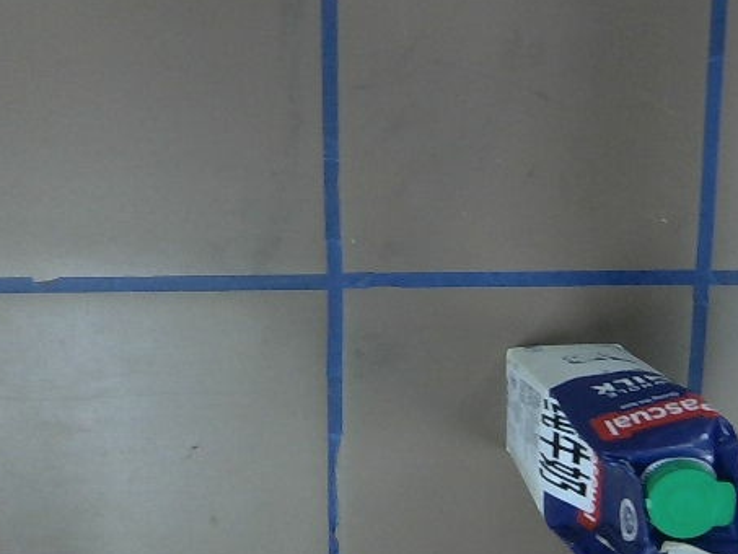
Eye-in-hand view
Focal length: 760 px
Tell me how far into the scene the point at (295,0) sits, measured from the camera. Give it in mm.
460
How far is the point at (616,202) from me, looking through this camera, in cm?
47.3
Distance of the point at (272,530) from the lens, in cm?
50.1
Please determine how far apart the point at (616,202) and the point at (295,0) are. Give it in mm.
231
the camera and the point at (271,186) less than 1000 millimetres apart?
Yes
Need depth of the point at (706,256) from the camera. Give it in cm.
47.7
